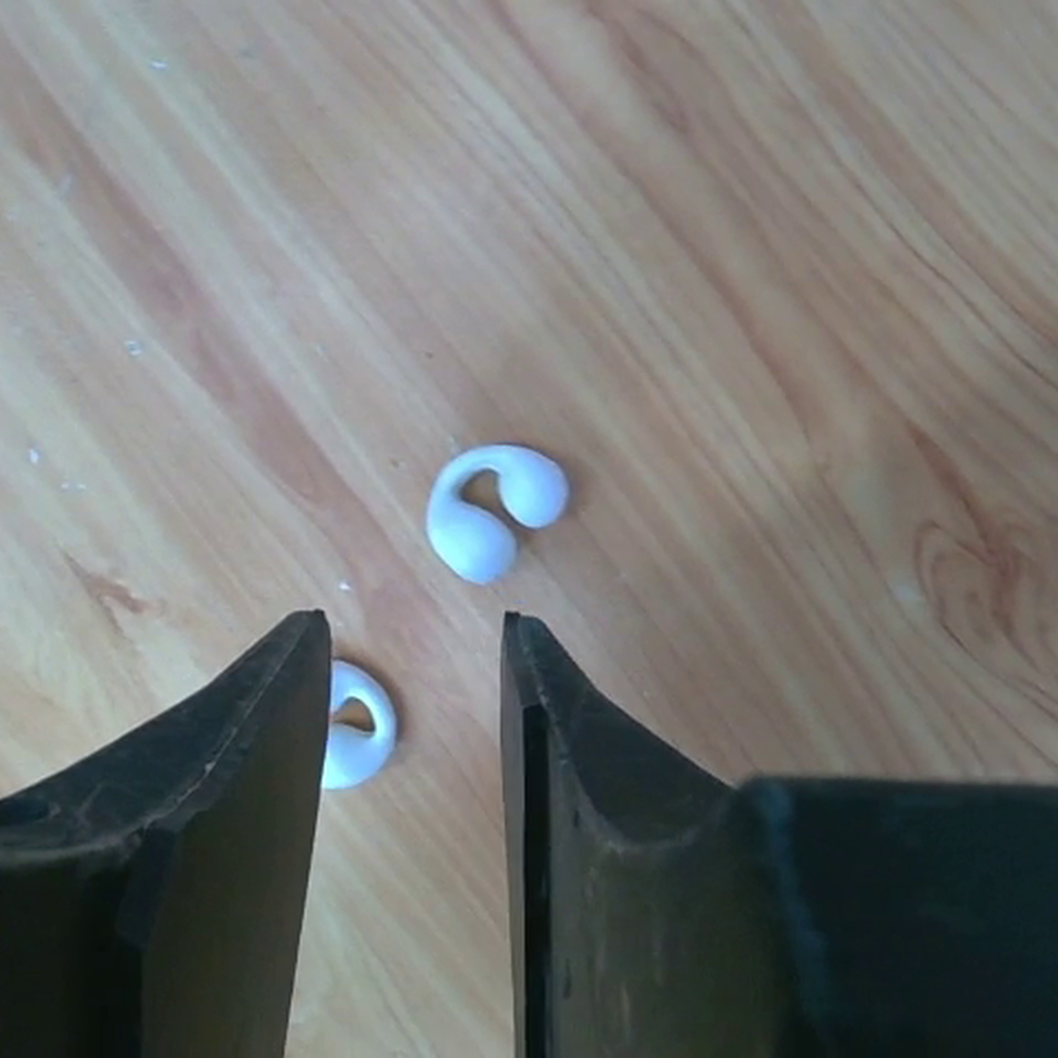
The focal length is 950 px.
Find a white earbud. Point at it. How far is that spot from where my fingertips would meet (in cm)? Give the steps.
Where the fingertips would meet: pixel (402, 638), depth ≈ 14.9 cm
White earbud: pixel (472, 541), depth ≈ 18.2 cm
Forward = object depth − fingertip depth = 18.2 − 14.9 = 3.3 cm
Right of the fingertips ≈ 1.2 cm
Down from the fingertips ≈ -1.5 cm
Distance = √(forward² + right² + down²) = √(3.3² + 1.2² + (-1.5)²) = 3.8 cm
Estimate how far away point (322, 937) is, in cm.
23.5
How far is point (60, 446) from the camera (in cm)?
21.9
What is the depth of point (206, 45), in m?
0.181
